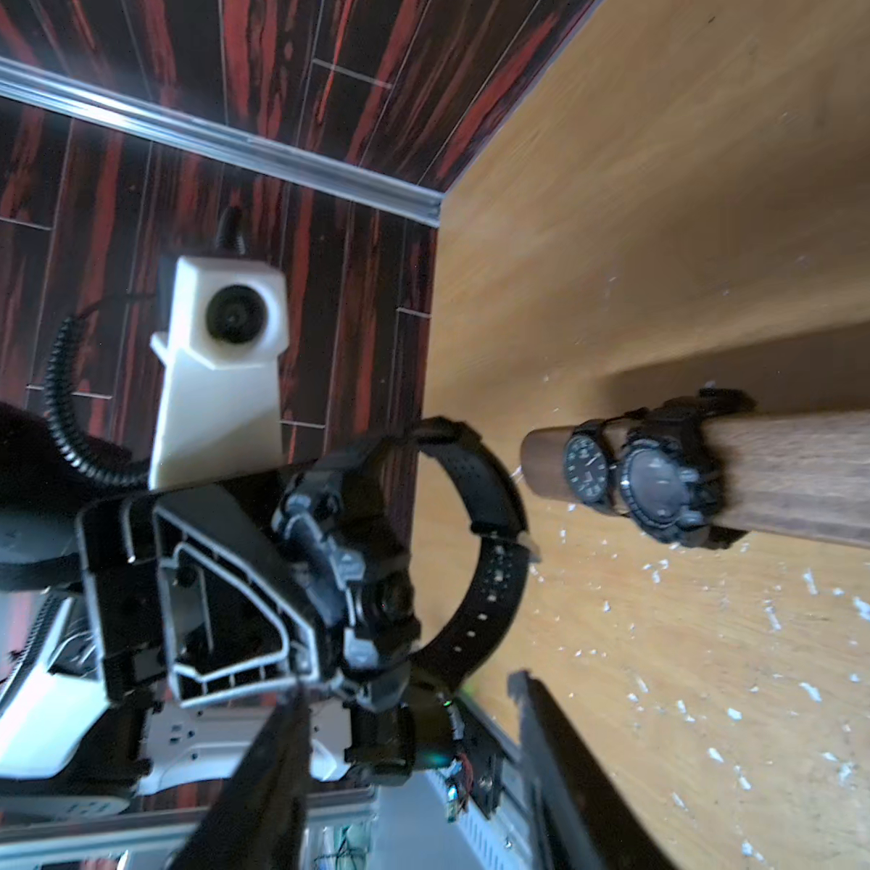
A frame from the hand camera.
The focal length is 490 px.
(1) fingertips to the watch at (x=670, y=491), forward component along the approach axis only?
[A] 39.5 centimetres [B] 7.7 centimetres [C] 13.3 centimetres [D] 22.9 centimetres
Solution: [C]
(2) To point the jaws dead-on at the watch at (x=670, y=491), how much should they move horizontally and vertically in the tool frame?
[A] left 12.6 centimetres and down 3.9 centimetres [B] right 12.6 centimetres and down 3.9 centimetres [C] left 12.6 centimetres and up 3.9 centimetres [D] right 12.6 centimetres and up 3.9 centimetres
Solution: [B]
